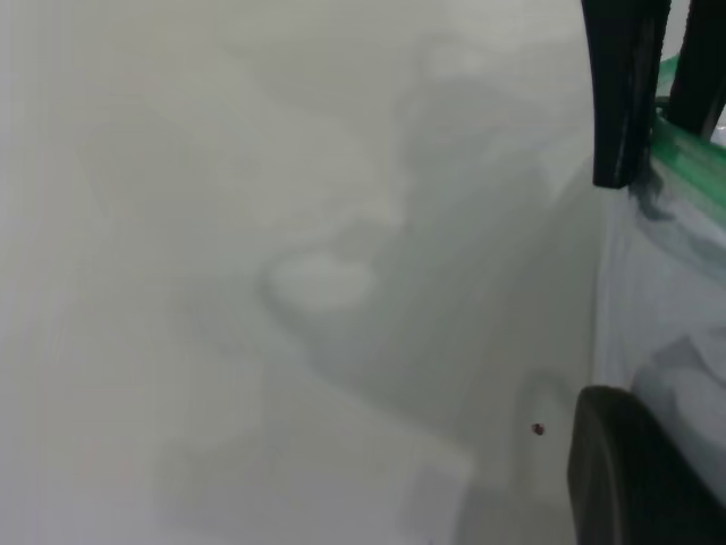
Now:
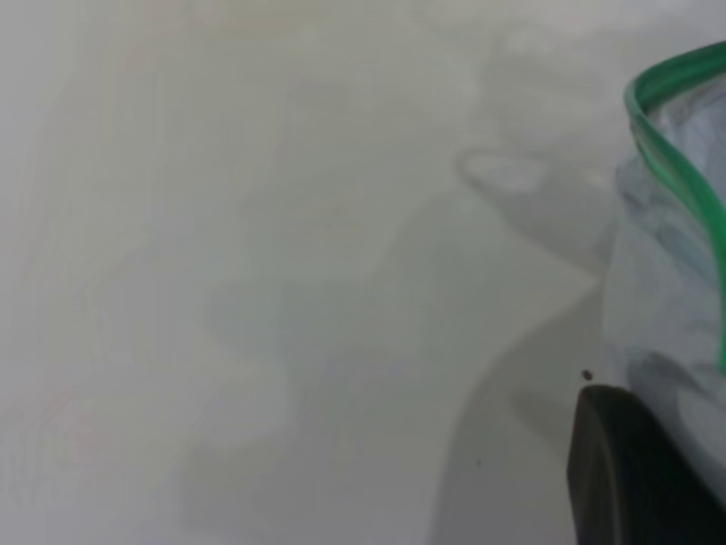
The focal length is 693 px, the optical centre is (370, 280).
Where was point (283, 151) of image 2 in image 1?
[207, 200]
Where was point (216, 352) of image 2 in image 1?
[145, 436]
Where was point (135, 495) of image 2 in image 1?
out of view
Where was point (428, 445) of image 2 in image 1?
[380, 519]
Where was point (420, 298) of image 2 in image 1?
[363, 351]
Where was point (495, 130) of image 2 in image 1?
[429, 157]
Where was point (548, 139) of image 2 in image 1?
[485, 163]
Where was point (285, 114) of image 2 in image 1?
[207, 158]
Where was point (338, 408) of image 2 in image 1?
[282, 486]
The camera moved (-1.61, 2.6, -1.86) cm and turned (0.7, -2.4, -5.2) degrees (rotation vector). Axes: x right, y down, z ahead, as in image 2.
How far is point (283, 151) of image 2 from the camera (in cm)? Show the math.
Same point in image 1: (207, 200)
Lens distortion: small
Corrected for the turn = (207, 200) rotated by (-0.7, 2.4, 5.2) degrees = (245, 196)
Parallax in y = 196 - 151 = 45 px
Pixels from centre = 196 - 280 = -84 px
Depth = (focal length · move down - pixels from centre · move ahead) / parallax = (693 · 2.6 - (-84) · (-1.86)) / 45 = (1801.8 - 156.24) / 45 = 1645.56 / 45 = 36.6 cm
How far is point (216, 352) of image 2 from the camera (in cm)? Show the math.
Same point in image 1: (145, 436)
Lens distortion: small
Corrected for the turn = (145, 436) rotated by (-0.7, 2.4, 5.2) degrees = (163, 423)
Parallax in y = 423 - 352 = 71 px
Pixels from centre = 423 - 280 = 143 px
Depth = (focal length · move down - pixels from centre · move ahead) / parallax = (693 · 2.6 - 143 · (-1.86)) / 71 = (1801.8 - (-265.98)) / 71 = 2067.78 / 71 = 29.1 cm
